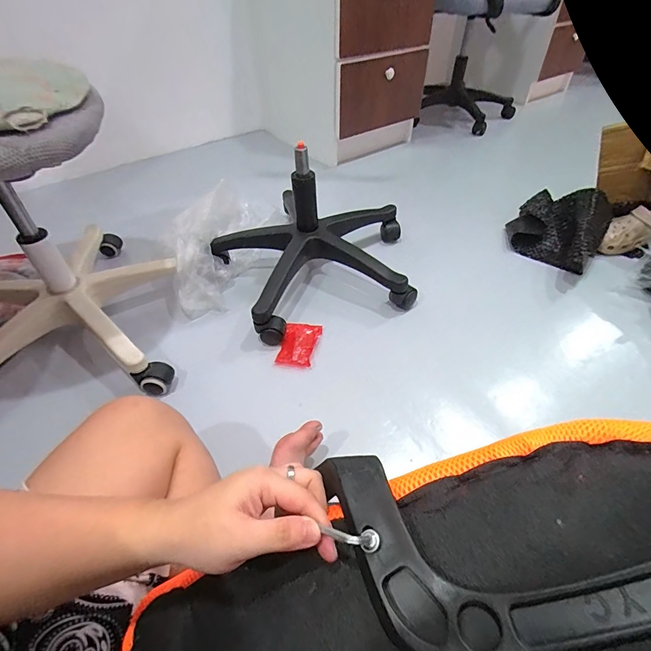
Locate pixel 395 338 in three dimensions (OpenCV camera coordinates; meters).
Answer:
(0.138, 0.027, 0.750)

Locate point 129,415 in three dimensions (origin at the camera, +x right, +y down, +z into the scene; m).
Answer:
(-0.221, 0.101, 0.428)

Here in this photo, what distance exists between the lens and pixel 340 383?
2.279 ft

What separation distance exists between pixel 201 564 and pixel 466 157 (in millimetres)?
1497

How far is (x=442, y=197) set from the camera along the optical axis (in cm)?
111.3

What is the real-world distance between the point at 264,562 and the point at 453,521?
0.469 feet

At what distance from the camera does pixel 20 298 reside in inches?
30.28

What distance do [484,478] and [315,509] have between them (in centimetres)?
11.6

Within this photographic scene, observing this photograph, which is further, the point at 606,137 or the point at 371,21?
the point at 371,21

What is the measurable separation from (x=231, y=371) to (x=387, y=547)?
540 millimetres

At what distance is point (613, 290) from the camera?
0.87 m

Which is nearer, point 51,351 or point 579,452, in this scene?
point 579,452

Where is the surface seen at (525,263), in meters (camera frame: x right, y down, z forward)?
(0.499, -0.155, 0.942)

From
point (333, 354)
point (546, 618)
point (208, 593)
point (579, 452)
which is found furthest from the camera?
point (333, 354)

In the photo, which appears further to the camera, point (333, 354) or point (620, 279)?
point (620, 279)

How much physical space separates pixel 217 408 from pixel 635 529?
23.24 inches

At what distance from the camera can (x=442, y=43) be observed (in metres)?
1.46

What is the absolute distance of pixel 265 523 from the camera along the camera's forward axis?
0.789 feet

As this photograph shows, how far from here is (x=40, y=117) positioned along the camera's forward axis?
0.46 meters

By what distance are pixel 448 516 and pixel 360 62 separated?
128.9cm

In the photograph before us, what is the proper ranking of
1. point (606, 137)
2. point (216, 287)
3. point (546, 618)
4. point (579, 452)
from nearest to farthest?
point (546, 618), point (579, 452), point (216, 287), point (606, 137)

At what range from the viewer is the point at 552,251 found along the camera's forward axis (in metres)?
0.95

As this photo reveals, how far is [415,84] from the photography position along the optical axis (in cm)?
131.5
